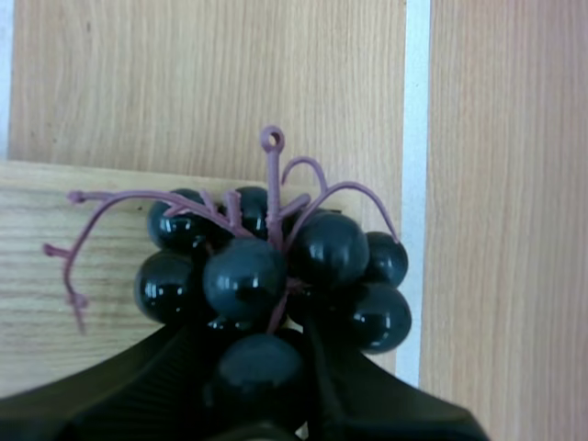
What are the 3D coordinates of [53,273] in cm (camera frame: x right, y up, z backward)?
(-8.2, -1.7, -11.9)

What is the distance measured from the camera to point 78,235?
12.0cm

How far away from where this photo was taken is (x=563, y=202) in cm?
17.4

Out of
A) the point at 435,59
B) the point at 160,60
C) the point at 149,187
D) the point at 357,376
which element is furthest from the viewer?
the point at 435,59

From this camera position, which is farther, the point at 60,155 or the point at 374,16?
the point at 374,16

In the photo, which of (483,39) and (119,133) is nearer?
(119,133)

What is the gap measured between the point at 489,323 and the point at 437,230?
52 millimetres

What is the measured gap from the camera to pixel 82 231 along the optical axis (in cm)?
12.0

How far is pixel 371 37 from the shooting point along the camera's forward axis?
15.2 centimetres

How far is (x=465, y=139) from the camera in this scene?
0.16 m

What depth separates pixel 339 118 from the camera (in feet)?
0.49

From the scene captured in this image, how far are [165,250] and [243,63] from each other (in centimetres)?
8.1

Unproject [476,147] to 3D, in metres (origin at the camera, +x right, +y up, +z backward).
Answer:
(0.083, 0.035, -0.163)

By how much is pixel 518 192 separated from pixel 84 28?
19.6 centimetres

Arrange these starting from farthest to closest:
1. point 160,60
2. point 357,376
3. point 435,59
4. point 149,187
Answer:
1. point 435,59
2. point 160,60
3. point 149,187
4. point 357,376

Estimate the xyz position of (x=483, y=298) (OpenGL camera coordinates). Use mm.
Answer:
(87, -34, -164)

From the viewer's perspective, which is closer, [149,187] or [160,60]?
[149,187]

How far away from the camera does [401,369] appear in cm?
15.5

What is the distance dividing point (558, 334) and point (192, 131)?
0.19 meters

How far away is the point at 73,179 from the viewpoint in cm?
10.7

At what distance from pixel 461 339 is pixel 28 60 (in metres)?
0.21

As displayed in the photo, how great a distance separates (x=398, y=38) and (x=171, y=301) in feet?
0.47

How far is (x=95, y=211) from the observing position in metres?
0.12
